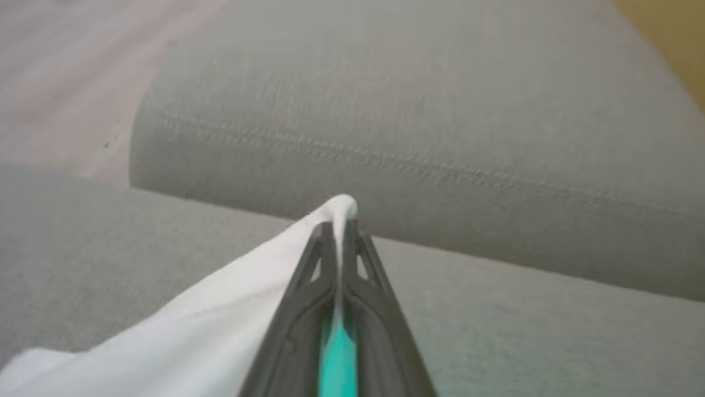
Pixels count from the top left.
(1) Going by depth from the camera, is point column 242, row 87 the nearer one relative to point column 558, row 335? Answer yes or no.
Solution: No.
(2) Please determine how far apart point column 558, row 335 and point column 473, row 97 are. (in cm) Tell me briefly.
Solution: Straight line: 20.7 cm.
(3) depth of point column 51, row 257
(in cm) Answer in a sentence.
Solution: The camera is 15.7 cm from point column 51, row 257.
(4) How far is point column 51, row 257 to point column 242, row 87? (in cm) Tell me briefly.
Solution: Somewhere around 19.8 cm.
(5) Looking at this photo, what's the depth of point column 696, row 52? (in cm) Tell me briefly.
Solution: Looks like 43.3 cm.
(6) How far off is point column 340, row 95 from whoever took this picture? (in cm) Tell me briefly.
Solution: Roughly 30.7 cm.
